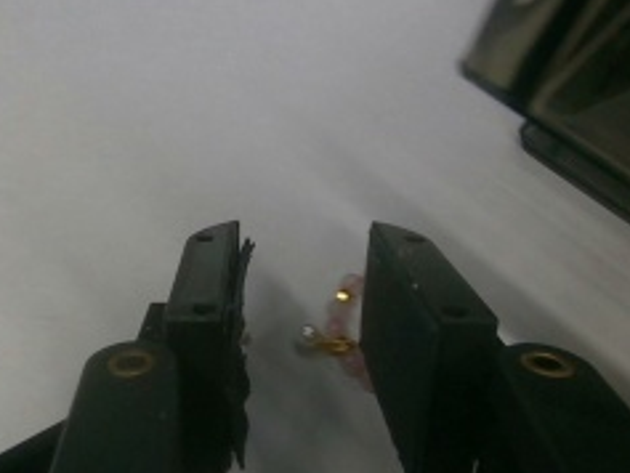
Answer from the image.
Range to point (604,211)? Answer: 5.9 inches
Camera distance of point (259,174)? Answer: 5.4 inches
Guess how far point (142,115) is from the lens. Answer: 5.6 inches
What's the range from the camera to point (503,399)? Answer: 2.6 inches
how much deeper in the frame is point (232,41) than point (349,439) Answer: 2.1 inches
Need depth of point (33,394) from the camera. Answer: 4.0 inches
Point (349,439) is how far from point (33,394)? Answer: 2.3 inches
